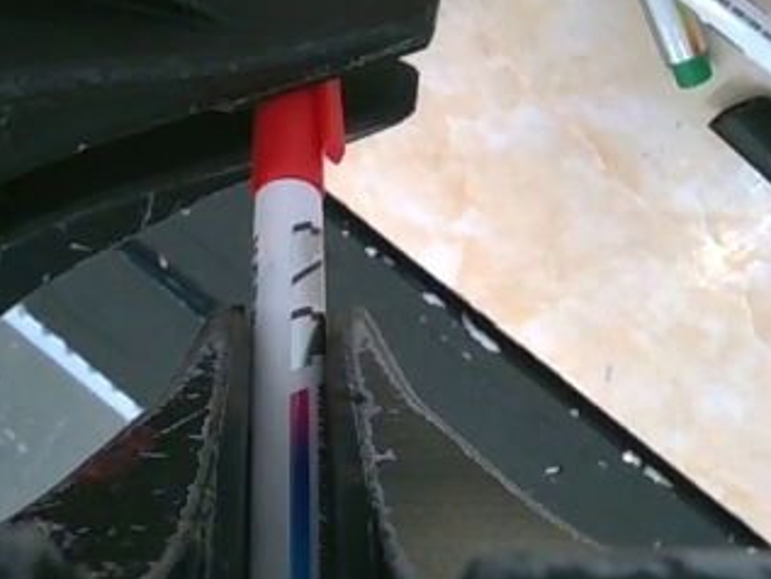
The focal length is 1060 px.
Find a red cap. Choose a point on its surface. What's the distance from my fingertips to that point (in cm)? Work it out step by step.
Where the fingertips would meet: at (298, 325), depth ≈ 14.9 cm
Red cap: at (293, 130), depth ≈ 16.2 cm
Forward = object depth - fingertip depth = 16.2 - 14.9 = 1.3 cm
Right of the fingertips ≈ -0.1 cm
Down from the fingertips ≈ -2.8 cm
Distance = √(forward² + right² + down²) = √(1.3² + (-0.1)² + (-2.8)²) = 3.1 cm
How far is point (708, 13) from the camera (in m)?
0.24
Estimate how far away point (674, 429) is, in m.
0.31
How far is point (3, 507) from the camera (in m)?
0.44
